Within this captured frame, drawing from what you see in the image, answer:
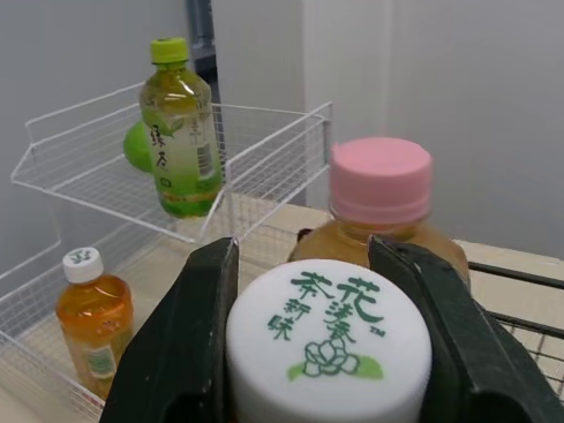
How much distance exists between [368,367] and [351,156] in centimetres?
7.9

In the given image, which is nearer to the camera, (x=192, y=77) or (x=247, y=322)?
(x=247, y=322)

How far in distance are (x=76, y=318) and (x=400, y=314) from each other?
0.350m

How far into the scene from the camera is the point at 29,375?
45.4cm

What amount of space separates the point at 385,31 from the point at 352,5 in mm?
180

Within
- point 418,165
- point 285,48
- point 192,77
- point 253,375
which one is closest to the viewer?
point 253,375

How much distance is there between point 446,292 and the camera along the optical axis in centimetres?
7.3

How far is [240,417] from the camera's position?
65 mm

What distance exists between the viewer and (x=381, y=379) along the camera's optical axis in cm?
6.1

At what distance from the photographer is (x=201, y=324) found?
6.6cm

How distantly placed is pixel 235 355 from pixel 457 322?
0.106ft

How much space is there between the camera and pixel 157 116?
1.204 feet

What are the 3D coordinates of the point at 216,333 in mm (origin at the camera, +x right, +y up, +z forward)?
(-9, -18, 65)

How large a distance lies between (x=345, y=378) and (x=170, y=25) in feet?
2.872

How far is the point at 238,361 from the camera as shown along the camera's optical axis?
0.209ft

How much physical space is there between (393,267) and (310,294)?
0.021 meters

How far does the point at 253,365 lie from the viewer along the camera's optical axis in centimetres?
6.3

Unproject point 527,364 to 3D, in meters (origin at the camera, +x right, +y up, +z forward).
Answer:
(0.033, -0.021, 0.061)

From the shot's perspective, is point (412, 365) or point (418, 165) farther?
point (418, 165)

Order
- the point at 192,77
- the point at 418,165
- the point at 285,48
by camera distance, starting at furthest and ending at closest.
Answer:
1. the point at 285,48
2. the point at 192,77
3. the point at 418,165

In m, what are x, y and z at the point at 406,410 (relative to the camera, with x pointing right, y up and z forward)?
(0.017, -0.027, 0.061)

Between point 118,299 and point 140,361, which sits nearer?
point 140,361

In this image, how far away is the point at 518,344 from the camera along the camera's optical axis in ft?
0.211
